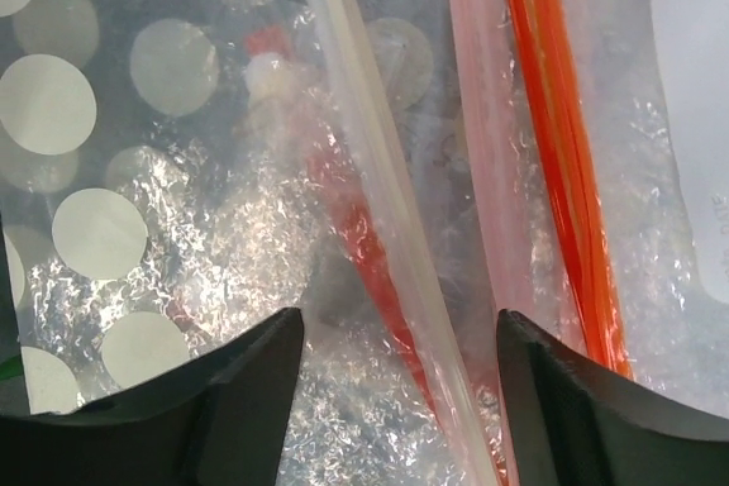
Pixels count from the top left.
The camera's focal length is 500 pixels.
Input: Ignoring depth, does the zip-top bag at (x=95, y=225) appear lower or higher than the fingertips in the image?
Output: higher
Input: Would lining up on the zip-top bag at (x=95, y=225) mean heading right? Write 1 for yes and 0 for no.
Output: 0
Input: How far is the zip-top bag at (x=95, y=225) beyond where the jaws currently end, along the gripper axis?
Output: ~2.7 centimetres
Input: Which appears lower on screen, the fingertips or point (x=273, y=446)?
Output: point (x=273, y=446)
